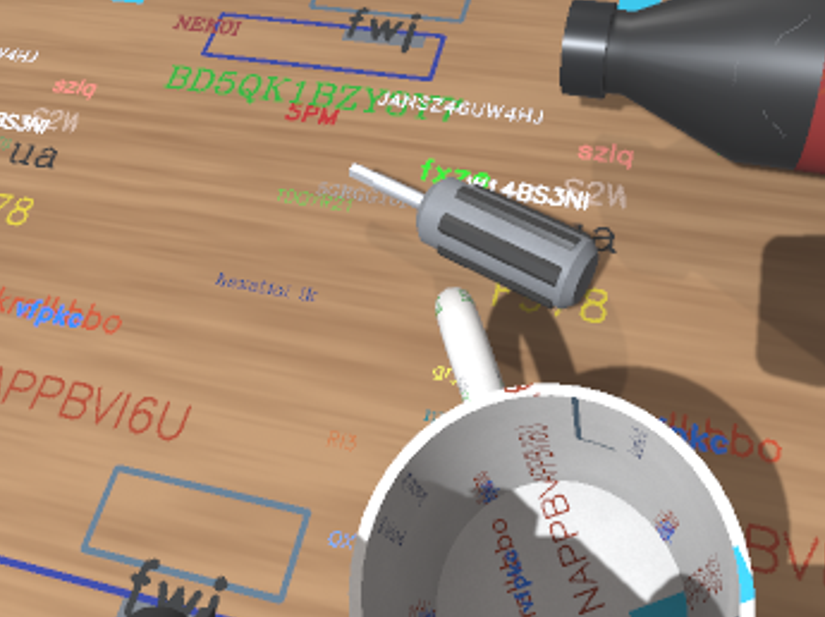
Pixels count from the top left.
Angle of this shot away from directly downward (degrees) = 26 deg
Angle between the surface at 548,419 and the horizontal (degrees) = 89 deg
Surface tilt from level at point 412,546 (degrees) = 87 deg
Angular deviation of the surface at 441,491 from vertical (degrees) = 3 deg
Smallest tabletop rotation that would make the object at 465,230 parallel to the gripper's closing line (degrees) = 30 deg
